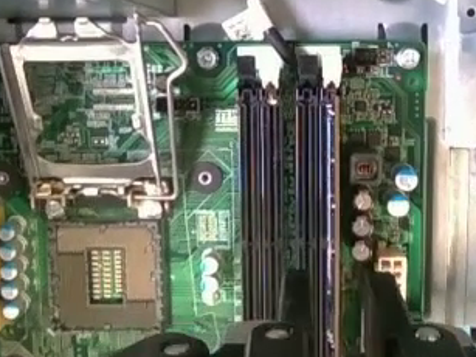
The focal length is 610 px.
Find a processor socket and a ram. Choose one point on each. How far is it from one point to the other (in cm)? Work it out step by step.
Processor socket: at (103, 273), depth ≈ 22.6 cm
Ram: at (331, 258), depth ≈ 21.1 cm
Offset across the image ≈ 8.4 cm
Depth offset = 22.6 - 21.1 = 1.5 cm
Total distance = sqrt(offset across the image^2 + depth offset^2) = sqrt(8.4^2 + 1.5^2) = 8.5 cm
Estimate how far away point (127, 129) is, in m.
0.221
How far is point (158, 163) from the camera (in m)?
0.210
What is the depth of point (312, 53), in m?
0.214
